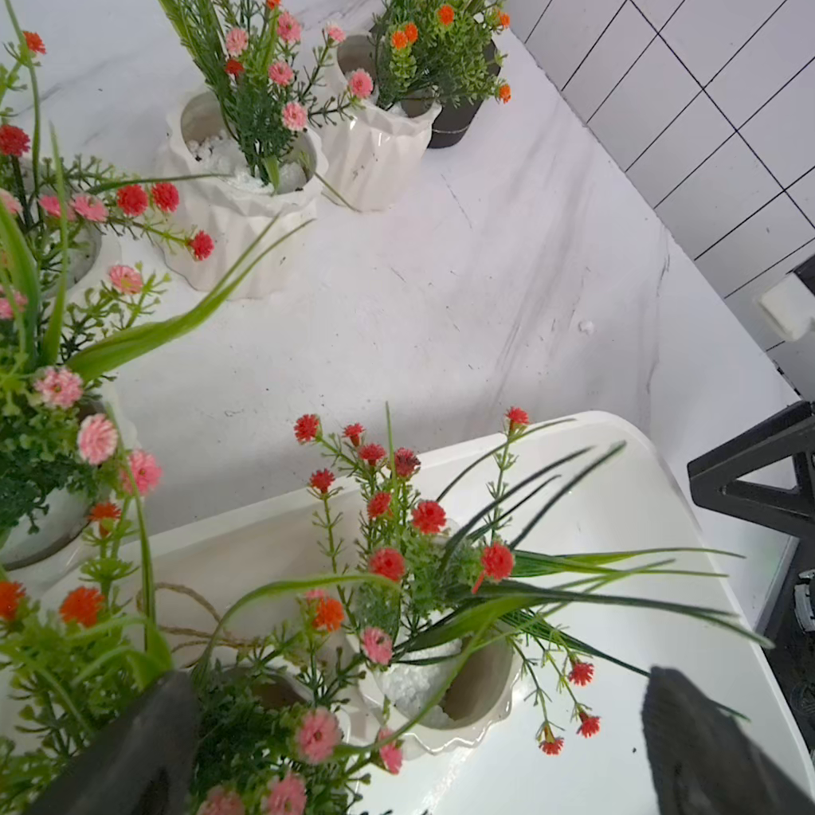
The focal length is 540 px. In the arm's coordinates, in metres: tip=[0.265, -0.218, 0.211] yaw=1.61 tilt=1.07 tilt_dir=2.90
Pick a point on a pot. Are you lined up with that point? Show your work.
Pot: pixel (225, 210)
Where the gripper would land if lowered vertically: (299, 705)
Gap right in the image ~ -0.044 m
Gap up in the image ~ 0.210 m
Image right, in the arm's axes = (cos(yaw), sin(yaw)) = (cos(1.61), sin(1.61)) = (-0.039, 0.999)
Image up, in the arm's axes = (-sin(yaw), cos(yaw)) = (-0.999, -0.039)
Move = gap right * image right + gap up * image up = -0.044 * (-0.039, 0.999) + 0.210 * (-0.999, -0.039) = (-0.208, -0.052) m
New position = tip + move = (0.265, -0.218) + (-0.208, -0.052) = (0.057, -0.270) m
Distance to move = sqrt((-0.208)**2 + (-0.052)**2) = 0.214 m
Lined up (within 0.02 m)? 0.214 >= 0.02, so no
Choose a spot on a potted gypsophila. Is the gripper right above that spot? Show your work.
Potted gypsophila: pixel (236, 131)
Where the gripper would land if lowered vertically: (299, 705)
Gap right in the image ~ -0.048 m
Gap up in the image ~ 0.238 m
Image right, in the arm's axes = (cos(yaw), sin(yaw)) = (cos(1.61), sin(1.61)) = (-0.039, 0.999)
Image up, in the arm's axes = (-sin(yaw), cos(yaw)) = (-0.999, -0.039)
Move = gap right * image right + gap up * image up = -0.048 * (-0.039, 0.999) + 0.238 * (-0.999, -0.039) = (-0.236, -0.057) m
New position = tip + move = (0.265, -0.218) + (-0.236, -0.057) = (0.029, -0.275) m
Distance to move = sqrt((-0.236)**2 + (-0.057)**2) = 0.243 m
Lined up (within 0.02 m)? 0.243 >= 0.02, so no
